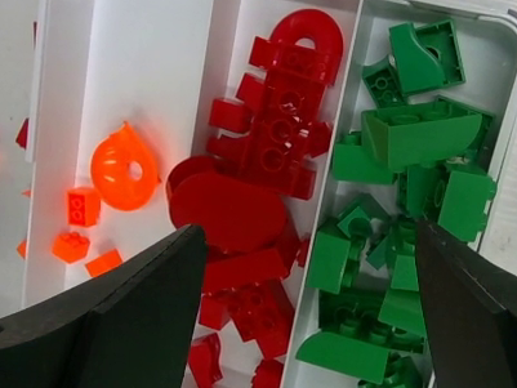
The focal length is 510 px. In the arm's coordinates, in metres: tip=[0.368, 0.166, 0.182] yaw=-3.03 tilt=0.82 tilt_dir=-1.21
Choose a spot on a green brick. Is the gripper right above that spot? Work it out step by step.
Green brick: at (404, 137)
Where the gripper would land: (374, 185)
Offset right in the image ~ 0.018 m
Offset up in the image ~ 0.025 m
Image right, in the arm's axes = (cos(yaw), sin(yaw)) = (cos(-3.03), sin(-3.03)) = (-0.994, -0.111)
Image up, in the arm's axes = (-sin(yaw), cos(yaw)) = (0.111, -0.994)
Move = offset right * image right + offset up * image up = 0.018 * (-0.994, -0.111) + 0.025 * (0.111, -0.994) = (-0.015, -0.027) m
New position = tip + move = (0.368, 0.166) + (-0.015, -0.027) = (0.353, 0.139) m
Length of the move = sqrt((-0.015)**2 + (-0.027)**2) = 0.031 m
Lined up (within 0.02 m)? 0.031 >= 0.02, so no
